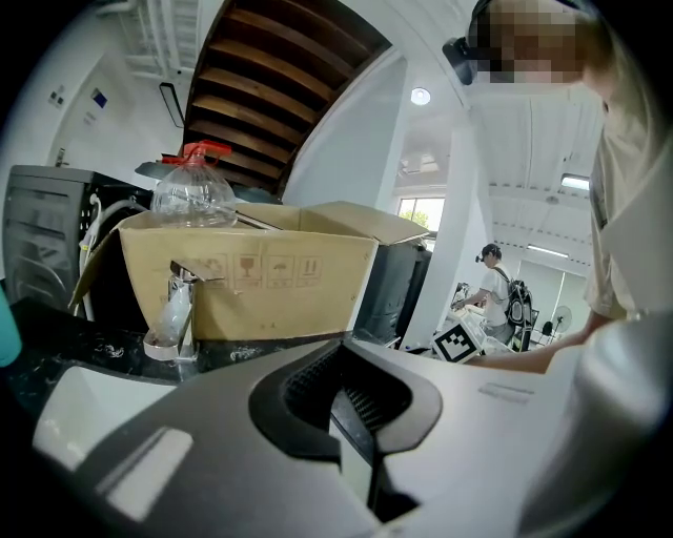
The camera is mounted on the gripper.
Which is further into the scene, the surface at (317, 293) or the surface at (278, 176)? the surface at (278, 176)
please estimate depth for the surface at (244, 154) roughly 142.6 centimetres
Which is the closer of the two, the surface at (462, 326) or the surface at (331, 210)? the surface at (462, 326)
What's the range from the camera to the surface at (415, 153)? roughly 389.2 centimetres
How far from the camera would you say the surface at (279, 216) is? roughly 72.5 centimetres
